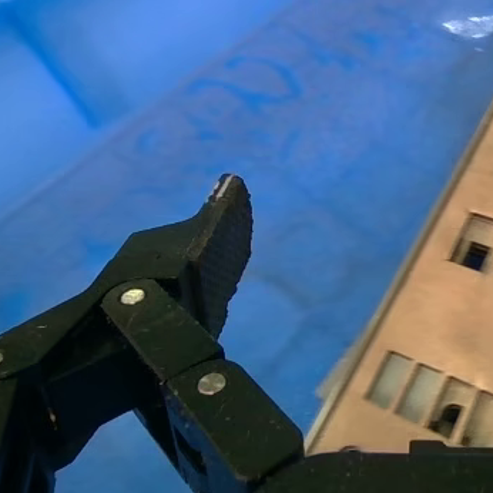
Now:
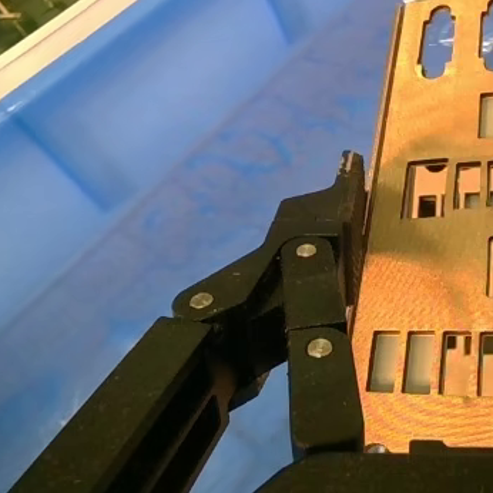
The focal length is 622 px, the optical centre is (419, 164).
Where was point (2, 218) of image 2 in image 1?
out of view
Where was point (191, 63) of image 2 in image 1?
out of view
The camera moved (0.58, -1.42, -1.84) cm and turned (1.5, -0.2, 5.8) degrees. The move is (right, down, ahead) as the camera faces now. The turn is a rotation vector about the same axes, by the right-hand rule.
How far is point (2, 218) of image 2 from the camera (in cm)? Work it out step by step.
In image 1: out of view, so can't triangulate
Depth by eye ≈ 21.6 cm
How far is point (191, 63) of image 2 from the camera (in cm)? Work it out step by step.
In image 1: out of view, so can't triangulate
Depth by eye ≈ 25.1 cm
